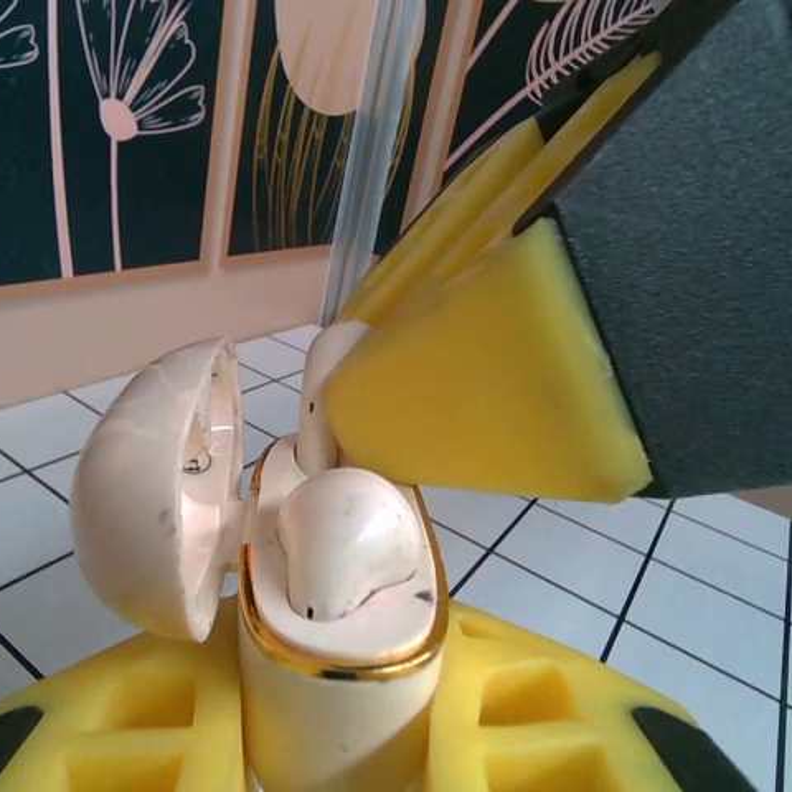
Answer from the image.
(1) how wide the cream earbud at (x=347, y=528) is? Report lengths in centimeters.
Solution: The width of the cream earbud at (x=347, y=528) is 1.4 cm.
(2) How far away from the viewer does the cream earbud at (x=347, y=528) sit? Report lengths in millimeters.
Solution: The distance from the camera to the cream earbud at (x=347, y=528) is 64 mm.
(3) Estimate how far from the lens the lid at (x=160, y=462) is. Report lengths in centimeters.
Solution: The camera is separated from the lid at (x=160, y=462) by 6.1 cm.
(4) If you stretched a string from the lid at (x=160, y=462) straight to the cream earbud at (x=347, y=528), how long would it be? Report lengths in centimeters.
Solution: The cream earbud at (x=347, y=528) lies at a distance from the lid at (x=160, y=462) of about 1.9 cm.
